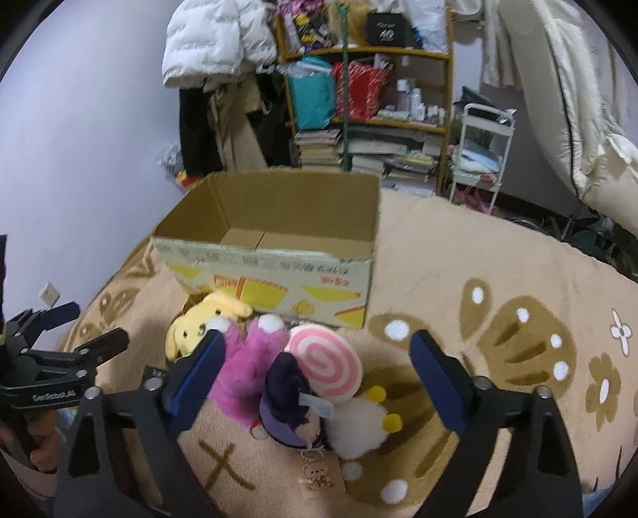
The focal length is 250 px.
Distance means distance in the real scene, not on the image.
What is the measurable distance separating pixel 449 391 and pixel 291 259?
0.154 meters

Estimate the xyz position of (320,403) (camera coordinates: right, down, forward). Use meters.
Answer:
(0.001, 0.078, 0.123)

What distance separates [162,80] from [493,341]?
1495 mm

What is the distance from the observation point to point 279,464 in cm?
17.3

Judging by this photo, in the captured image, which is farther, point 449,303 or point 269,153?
point 269,153

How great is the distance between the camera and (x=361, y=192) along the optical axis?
29.3 centimetres

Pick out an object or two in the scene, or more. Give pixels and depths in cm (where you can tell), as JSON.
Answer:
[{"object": "white fluffy plush", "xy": [359, 426], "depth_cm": 15.9}, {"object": "purple doll", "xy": [291, 403], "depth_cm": 13.4}, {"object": "pink swirl lollipop plush", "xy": [327, 363], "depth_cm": 19.4}, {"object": "shelf", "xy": [398, 50]}, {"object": "white cart", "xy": [483, 148], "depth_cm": 77.7}]

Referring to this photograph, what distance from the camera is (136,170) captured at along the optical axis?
0.884 m

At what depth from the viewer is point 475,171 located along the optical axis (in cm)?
71.5

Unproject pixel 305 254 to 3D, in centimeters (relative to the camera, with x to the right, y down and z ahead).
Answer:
(-1.0, -0.8, 19.1)

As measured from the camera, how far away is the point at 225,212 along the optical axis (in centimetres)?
37.0

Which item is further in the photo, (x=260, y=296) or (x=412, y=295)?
(x=412, y=295)

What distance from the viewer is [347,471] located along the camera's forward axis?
0.542 ft

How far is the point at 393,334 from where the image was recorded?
10.07 inches

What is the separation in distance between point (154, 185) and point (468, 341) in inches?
53.53

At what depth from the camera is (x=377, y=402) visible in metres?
0.186

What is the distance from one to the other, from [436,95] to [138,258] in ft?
4.239

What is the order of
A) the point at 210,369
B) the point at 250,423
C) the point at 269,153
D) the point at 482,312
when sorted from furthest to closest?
the point at 269,153
the point at 482,312
the point at 250,423
the point at 210,369
